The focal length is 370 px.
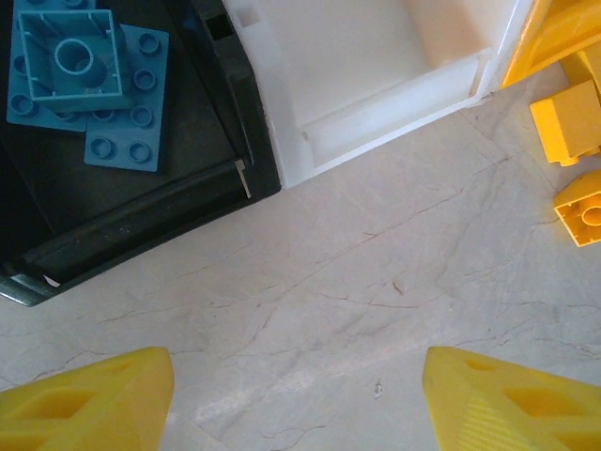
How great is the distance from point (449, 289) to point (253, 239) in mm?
122

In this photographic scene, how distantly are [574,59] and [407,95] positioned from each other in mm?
133

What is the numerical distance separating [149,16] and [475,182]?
20.1 cm

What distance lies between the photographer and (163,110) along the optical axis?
17.1cm

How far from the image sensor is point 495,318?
0.229 meters

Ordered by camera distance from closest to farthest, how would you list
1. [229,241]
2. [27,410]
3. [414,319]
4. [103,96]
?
[27,410] → [103,96] → [229,241] → [414,319]

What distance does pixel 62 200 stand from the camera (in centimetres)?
17.9

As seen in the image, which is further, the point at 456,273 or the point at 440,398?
the point at 456,273

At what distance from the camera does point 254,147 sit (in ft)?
0.467

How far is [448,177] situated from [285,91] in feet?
0.428

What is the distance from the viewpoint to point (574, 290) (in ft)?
0.780

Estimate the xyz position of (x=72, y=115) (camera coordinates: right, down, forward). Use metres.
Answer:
(-0.096, -0.048, 0.157)

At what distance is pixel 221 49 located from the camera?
0.116m

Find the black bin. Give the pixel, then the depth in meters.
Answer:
(140, 225), 0.151 meters

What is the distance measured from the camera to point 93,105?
0.479ft

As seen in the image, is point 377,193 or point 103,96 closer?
point 103,96

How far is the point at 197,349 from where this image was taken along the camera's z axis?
0.198m

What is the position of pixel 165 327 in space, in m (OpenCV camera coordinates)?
(-0.068, 0.053, 0.194)
